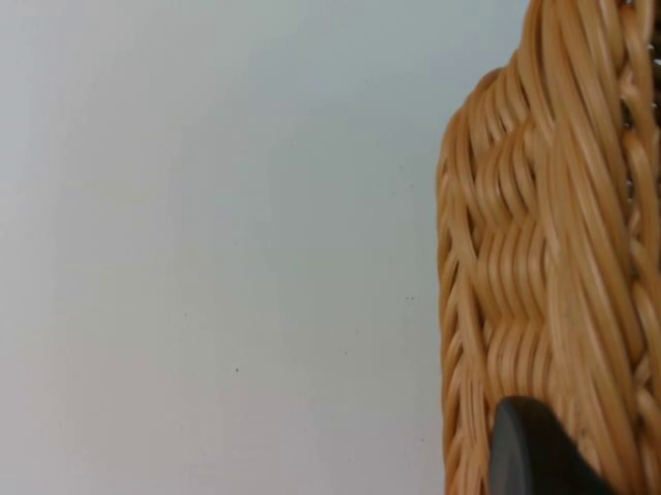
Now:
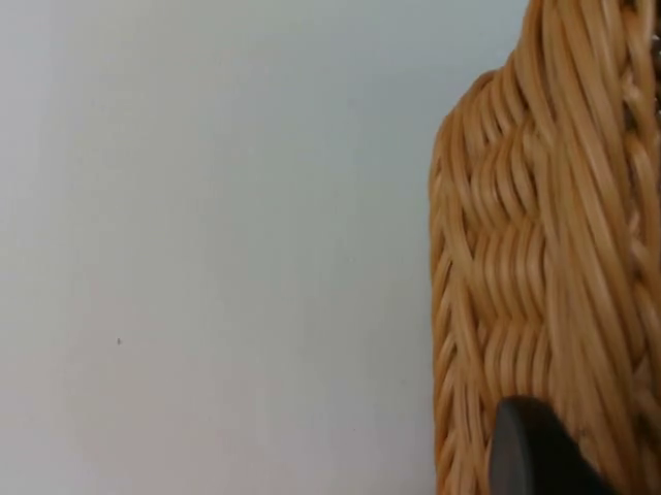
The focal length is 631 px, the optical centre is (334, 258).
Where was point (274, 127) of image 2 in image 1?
[342, 180]
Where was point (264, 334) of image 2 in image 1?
[346, 350]
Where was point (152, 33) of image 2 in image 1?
[241, 119]
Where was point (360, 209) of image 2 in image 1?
[420, 241]
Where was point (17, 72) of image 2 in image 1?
[145, 162]
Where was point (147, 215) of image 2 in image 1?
[247, 260]
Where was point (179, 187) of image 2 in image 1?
[270, 236]
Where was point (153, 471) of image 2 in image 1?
[266, 462]
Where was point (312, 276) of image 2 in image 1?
[383, 300]
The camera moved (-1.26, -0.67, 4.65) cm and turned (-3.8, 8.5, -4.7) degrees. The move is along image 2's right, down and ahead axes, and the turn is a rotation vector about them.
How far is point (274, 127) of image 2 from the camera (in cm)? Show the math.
In image 1: (342, 180)
Lens distortion: small
With the camera's turn undone = (342, 180) rotated by (3.8, -8.5, 4.7) degrees = (256, 133)
Shift in x = 256 − 274 = -18 px
Pixels from centre = 256 − 334 = -78 px
Depth = (focal length × move right − pixels from centre × move ahead) / shift = (631 × (-1.26) − (-78) × 4.65) / (-18) = (-795.06 − (-362.7)) / (-18) = -432.36 / (-18) = 24.0 cm
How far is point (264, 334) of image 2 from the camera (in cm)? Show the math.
In image 1: (346, 350)
Lens distortion: small
With the camera's turn undone = (346, 350) rotated by (3.8, -8.5, 4.7) degrees = (246, 305)
Shift in y = 305 − 334 = -29 px
Pixels from centre = 305 − 258 = 47 px
Depth = (focal length × move down − pixels from centre × move ahead) / shift = (631 × (-0.67) − 47 × 4.65) / (-29) = (-422.77 − 218.55) / (-29) = -641.32 / (-29) = 22.1 cm
